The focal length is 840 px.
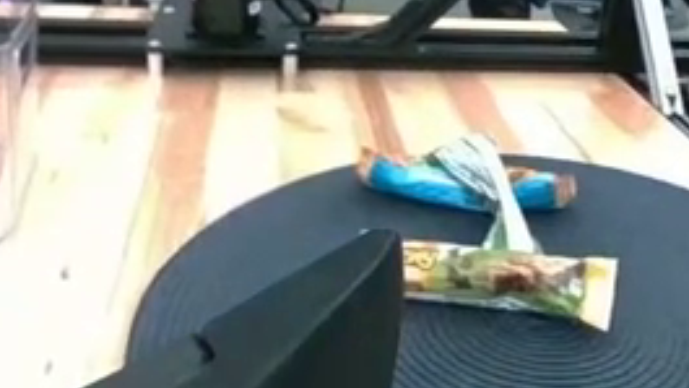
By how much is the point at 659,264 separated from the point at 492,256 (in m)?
0.113

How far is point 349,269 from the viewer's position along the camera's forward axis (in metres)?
0.095

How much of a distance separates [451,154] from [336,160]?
9.7 centimetres

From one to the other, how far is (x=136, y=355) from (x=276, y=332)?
0.327 metres

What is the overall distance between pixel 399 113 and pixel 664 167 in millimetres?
211

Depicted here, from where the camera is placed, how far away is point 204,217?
0.511 m

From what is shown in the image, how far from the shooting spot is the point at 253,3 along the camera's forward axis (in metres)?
0.773

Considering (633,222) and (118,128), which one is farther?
(118,128)

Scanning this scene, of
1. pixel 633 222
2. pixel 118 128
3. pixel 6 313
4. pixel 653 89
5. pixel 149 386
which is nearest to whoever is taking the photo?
pixel 149 386

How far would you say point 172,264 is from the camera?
460mm

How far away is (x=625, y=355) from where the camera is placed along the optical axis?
386mm

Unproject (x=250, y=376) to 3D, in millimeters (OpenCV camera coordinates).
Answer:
(-7, 14, 72)

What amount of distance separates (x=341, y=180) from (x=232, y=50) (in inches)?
9.96

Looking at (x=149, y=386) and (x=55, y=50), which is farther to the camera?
(x=55, y=50)

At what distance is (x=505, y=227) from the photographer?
1.478 feet

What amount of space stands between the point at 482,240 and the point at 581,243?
0.058 m

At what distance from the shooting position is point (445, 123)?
0.649 metres

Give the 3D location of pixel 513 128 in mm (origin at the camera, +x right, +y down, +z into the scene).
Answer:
(132, -50, 648)

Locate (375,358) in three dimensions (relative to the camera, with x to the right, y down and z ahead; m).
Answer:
(0.004, 0.018, 0.098)

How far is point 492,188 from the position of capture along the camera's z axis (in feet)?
1.604

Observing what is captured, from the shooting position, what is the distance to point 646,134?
2.114 ft

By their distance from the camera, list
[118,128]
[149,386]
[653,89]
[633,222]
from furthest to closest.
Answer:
[653,89], [118,128], [633,222], [149,386]

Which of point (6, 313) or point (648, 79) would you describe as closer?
point (6, 313)
